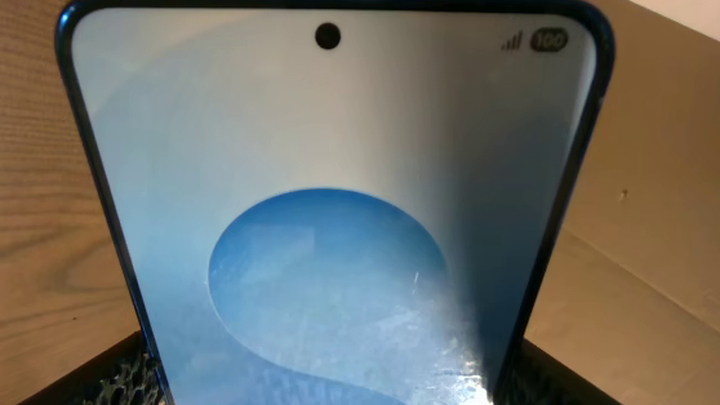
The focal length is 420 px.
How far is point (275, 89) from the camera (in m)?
0.063
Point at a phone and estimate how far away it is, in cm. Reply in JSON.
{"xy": [334, 134], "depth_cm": 6.5}
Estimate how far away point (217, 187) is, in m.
0.070
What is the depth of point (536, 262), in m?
0.073
